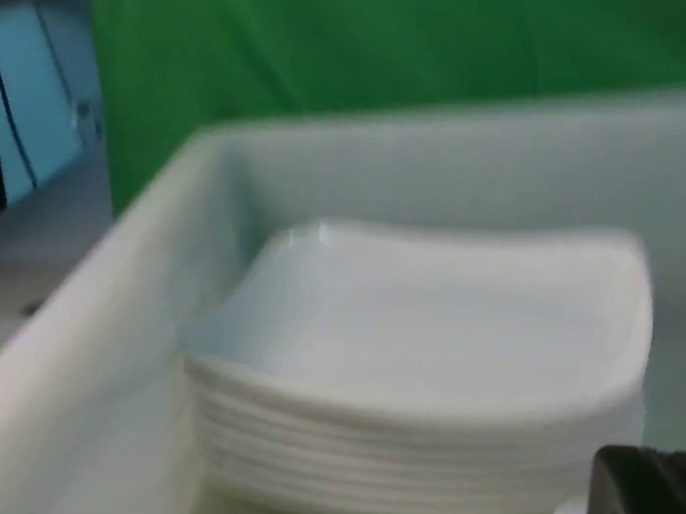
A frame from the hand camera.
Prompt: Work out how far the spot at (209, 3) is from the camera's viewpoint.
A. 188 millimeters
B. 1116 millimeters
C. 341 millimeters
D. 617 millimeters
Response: D

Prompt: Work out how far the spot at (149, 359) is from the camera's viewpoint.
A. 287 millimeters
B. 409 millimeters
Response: B

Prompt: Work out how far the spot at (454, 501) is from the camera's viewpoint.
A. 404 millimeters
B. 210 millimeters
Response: A

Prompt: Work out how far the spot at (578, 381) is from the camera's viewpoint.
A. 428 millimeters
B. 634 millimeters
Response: A

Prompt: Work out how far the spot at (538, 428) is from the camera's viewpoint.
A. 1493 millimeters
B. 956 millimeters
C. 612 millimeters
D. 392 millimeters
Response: D

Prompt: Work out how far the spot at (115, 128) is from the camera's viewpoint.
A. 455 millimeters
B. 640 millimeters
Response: B

